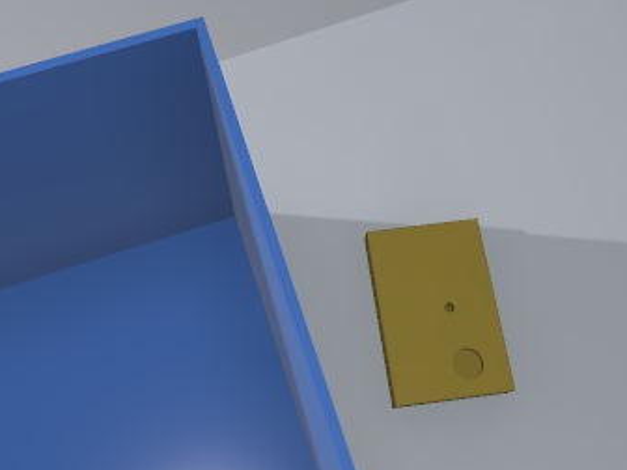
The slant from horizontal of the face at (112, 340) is 0 degrees.
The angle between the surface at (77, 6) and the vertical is 90 degrees.
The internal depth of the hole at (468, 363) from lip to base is 0.4 cm.
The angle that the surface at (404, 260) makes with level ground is 0 degrees.
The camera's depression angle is 74 degrees.
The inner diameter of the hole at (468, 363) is 1.3 cm.
